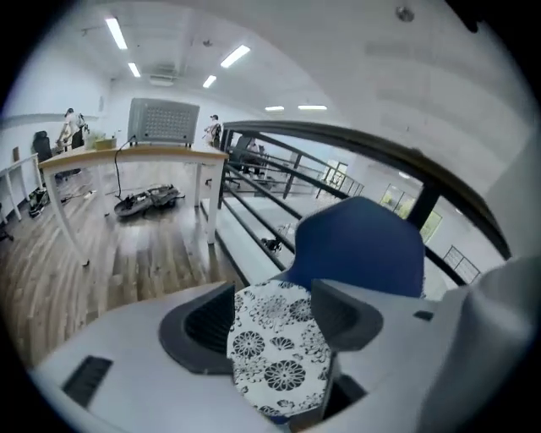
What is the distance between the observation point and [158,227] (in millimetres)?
999

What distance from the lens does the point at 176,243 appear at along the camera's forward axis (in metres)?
0.931

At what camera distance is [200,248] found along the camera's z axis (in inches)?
39.03

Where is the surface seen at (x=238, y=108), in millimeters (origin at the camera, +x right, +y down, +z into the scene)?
(-1399, -4627, 4340)

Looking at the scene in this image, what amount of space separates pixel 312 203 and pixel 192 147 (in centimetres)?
256.4

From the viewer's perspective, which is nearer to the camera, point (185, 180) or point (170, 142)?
point (170, 142)

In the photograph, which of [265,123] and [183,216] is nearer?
[265,123]

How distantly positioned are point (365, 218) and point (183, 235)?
4.320 ft

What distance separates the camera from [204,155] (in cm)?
66.2

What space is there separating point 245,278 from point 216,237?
1.708 ft

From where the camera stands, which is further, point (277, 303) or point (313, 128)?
point (313, 128)

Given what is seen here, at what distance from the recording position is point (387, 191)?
14.295 ft

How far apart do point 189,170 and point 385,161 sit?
11.309 feet

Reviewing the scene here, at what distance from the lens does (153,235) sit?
89.9cm

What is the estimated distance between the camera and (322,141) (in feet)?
1.520

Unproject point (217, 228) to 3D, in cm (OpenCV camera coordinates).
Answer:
(-50.9, 10.3, 114.2)

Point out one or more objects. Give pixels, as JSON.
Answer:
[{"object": "cushion", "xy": [279, 346]}, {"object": "desk", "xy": [128, 156]}]

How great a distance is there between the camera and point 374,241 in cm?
32.5
